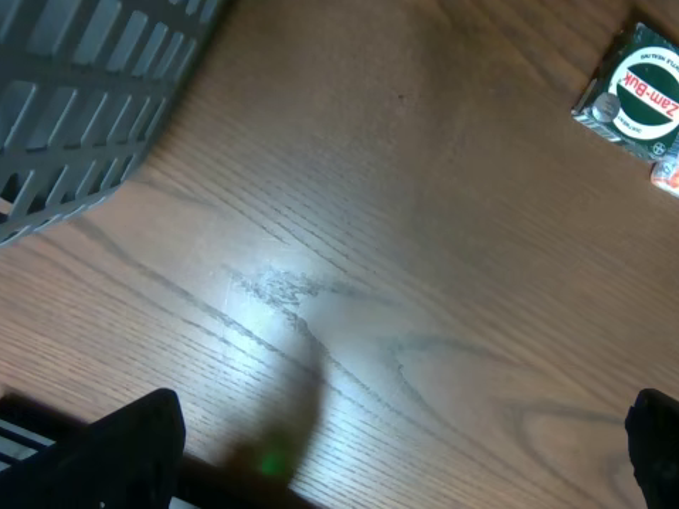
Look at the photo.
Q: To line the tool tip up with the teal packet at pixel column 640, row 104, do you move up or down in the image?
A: up
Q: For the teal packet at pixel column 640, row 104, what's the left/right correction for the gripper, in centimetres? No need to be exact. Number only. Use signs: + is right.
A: 15
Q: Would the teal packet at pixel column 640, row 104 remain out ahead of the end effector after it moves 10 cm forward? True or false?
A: True
